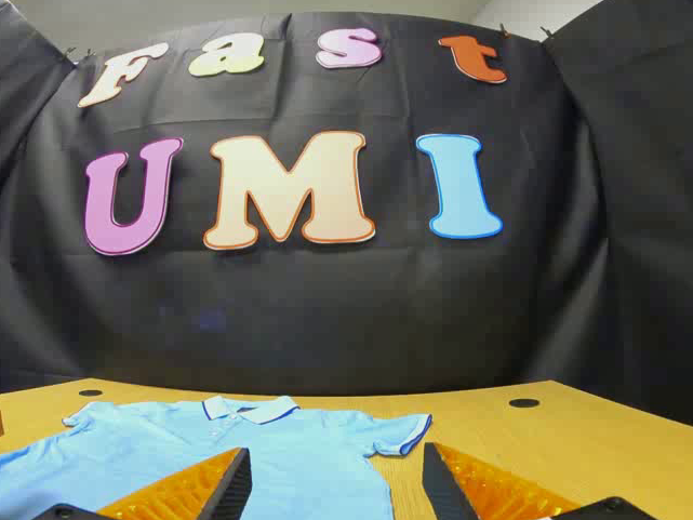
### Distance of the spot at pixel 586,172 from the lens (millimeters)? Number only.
678

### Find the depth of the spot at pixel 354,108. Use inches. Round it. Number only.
30

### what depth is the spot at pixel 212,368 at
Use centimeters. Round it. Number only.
65

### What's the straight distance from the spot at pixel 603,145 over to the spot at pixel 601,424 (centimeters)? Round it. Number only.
71

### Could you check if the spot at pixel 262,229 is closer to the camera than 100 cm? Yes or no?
yes

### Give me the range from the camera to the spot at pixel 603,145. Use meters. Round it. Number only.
0.63

